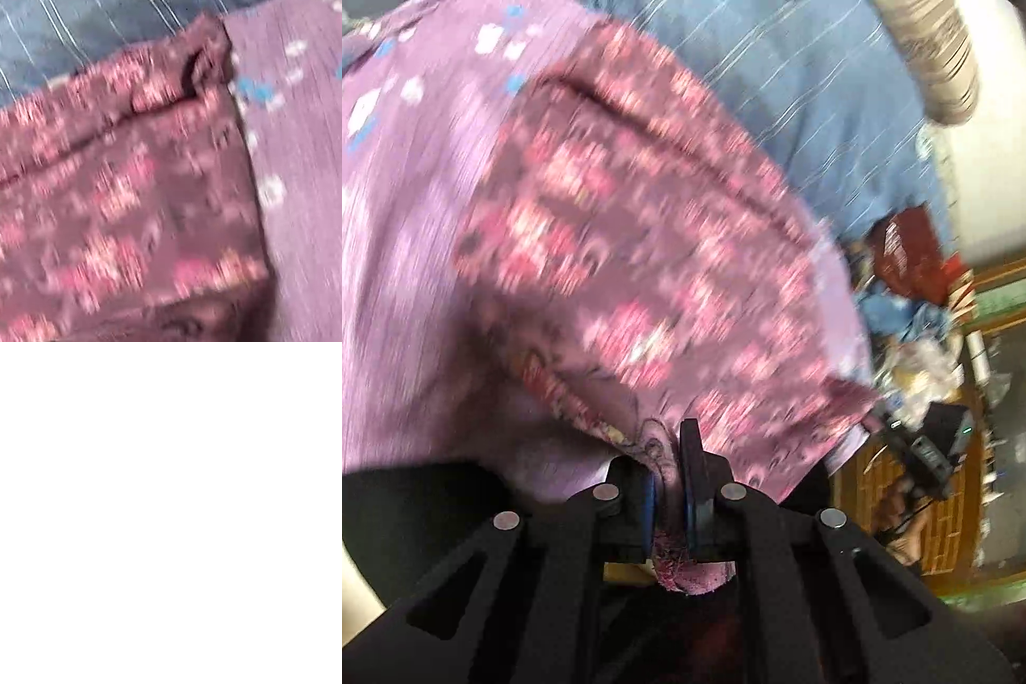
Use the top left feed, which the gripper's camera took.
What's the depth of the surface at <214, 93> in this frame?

The surface at <214, 93> sits about 0.317 metres away.

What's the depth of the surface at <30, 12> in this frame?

The surface at <30, 12> sits about 0.582 metres away.

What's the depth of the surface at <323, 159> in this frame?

The surface at <323, 159> sits about 0.219 metres away.

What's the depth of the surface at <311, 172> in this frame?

The surface at <311, 172> sits about 0.217 metres away.

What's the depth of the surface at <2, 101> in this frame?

The surface at <2, 101> sits about 0.676 metres away.

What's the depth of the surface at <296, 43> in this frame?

The surface at <296, 43> sits about 0.321 metres away.

